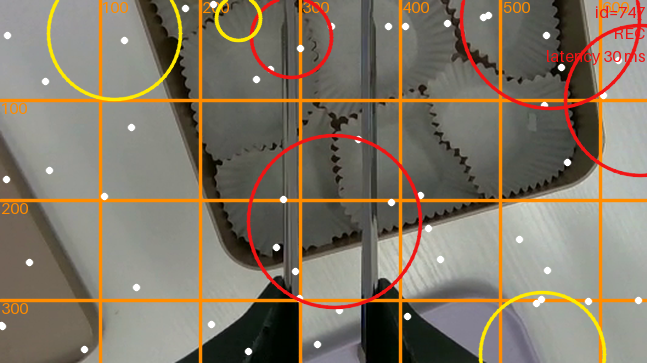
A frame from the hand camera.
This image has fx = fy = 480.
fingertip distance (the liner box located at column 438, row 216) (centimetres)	11
